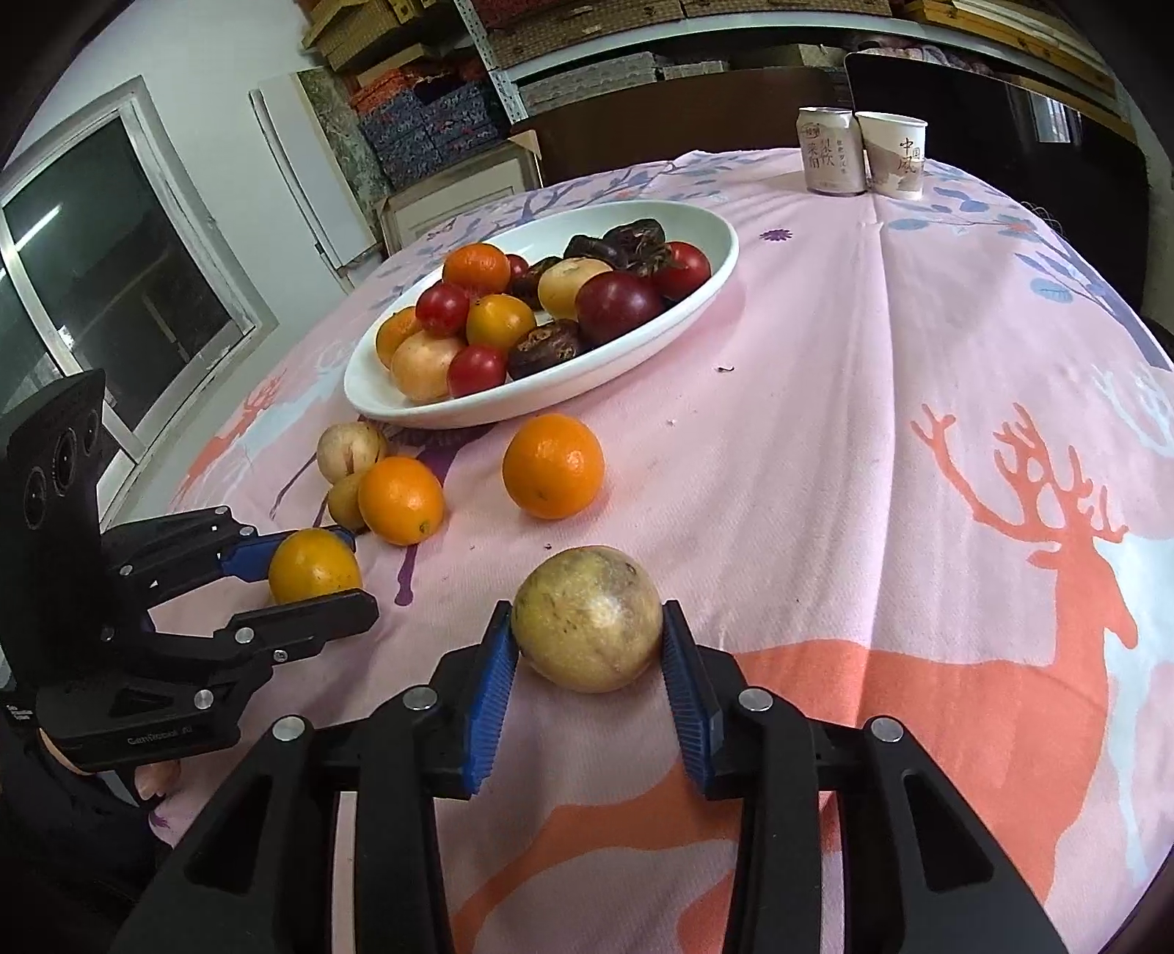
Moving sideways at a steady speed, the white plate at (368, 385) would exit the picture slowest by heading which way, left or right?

right

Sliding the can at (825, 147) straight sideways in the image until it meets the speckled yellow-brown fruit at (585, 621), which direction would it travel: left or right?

left

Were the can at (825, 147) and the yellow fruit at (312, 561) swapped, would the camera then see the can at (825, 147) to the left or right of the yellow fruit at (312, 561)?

left

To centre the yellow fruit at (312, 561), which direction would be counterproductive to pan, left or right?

right

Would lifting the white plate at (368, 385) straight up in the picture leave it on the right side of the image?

no

